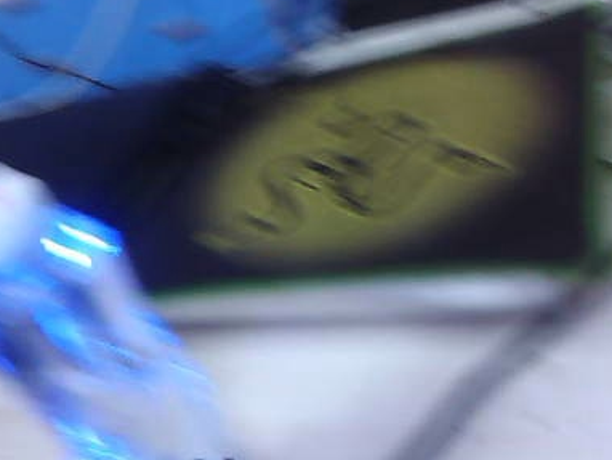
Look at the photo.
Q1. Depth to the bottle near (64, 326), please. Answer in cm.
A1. approximately 23 centimeters

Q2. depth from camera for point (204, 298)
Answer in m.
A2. approximately 0.36 meters

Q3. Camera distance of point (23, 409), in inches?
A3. approximately 17 inches

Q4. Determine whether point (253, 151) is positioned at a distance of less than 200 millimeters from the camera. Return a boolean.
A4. false

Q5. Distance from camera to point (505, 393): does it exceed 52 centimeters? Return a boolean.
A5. false

